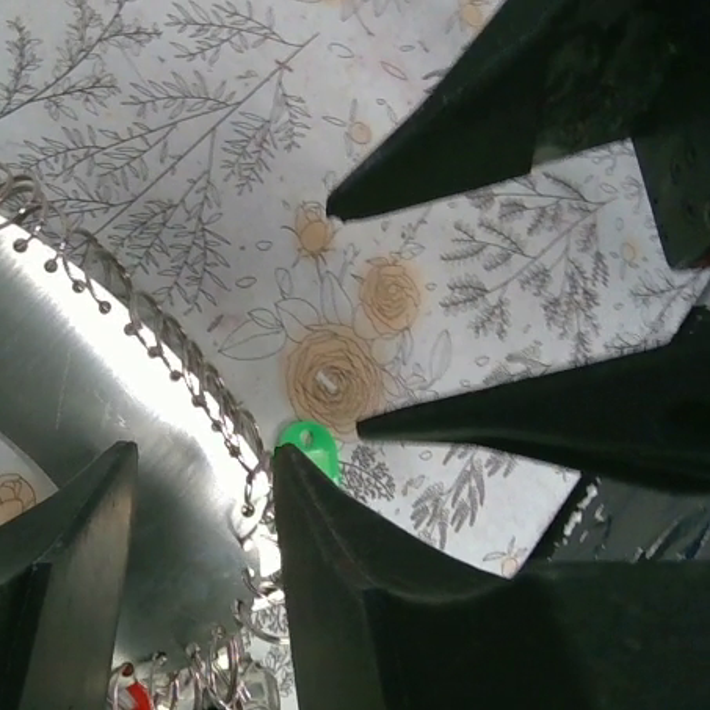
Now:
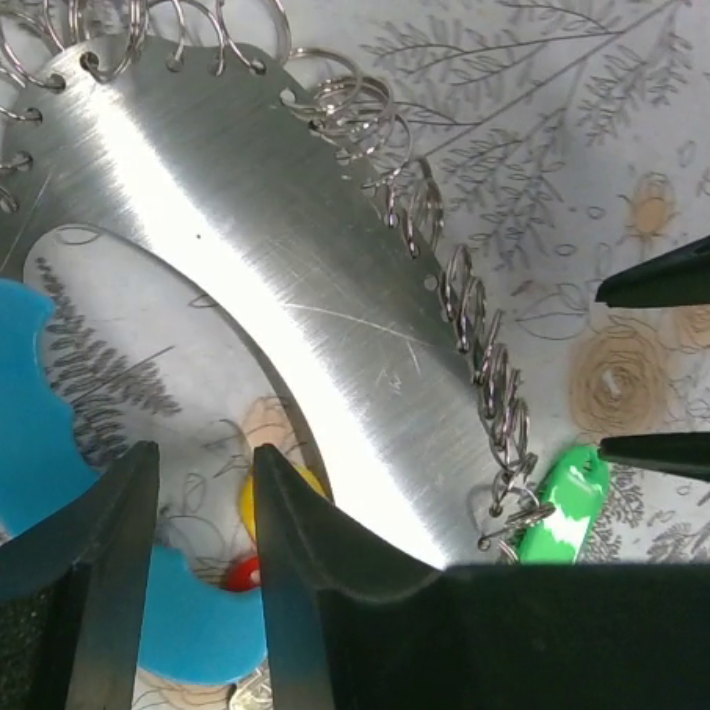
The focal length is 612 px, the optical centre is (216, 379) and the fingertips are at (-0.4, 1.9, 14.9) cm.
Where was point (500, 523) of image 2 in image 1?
[255, 521]
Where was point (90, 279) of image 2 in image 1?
out of view
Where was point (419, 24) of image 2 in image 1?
[55, 136]
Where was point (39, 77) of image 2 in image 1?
out of view
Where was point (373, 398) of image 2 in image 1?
[104, 440]
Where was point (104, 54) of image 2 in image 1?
out of view
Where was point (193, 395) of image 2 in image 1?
out of view
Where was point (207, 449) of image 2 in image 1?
out of view
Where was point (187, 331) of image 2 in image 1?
out of view
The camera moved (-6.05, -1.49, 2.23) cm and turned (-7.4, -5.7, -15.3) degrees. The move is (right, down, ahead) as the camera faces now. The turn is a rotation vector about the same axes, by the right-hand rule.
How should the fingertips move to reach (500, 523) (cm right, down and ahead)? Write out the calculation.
In image 1: (255, 521)
Lens distortion: small
With the camera's turn undone = (255, 521) rotated by (7.4, 5.7, 15.3) degrees = (286, 455)
Disparity in x = 286 - 500 = -214 px
Pixels from centre = 286 - 216 = 70 px
Depth = (focal length · move right - pixels from centre · move ahead) / disparity = (612 · (-6.05) - 70 · 2.23) / (-214) = (-3702.6 - 156.1) / (-214) = -3858.7 / (-214) = 18.0 cm
Right of the camera = (x - centre x) · depth / focal length = (500 - 216) · 18.0 / 612 = 8.4 cm
Down from the camera = (y - centre y) · depth / focal length = (523 - 379) · 18.0 / 612 = 4.2 cm
Offset = (right, down, depth) - fingertips = (8.4, 4.2, 18.0) - (-0.4, 1.9, 14.9) = (8.8, 2.3, 3.1) cm
Between the fingers? no
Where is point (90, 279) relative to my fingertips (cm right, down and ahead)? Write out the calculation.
In image 1: out of view, so can't triangulate
Estimated depth ≈ 14.3 cm
Right of the camera = (x - centre x) · depth / focal length = (90 - 216) · 14.3 / 612 = -2.9 cm
Down from the camera = (y - centre y) · depth / focal length = (279 - 379) · 14.3 / 612 = -2.3 cm
Offset = (right, down, depth) - fingertips = (-2.9, -2.3, 14.3) - (-0.4, 1.9, 14.9) = (-2.5, -4.2, -0.6) cm
Between the fingers? no
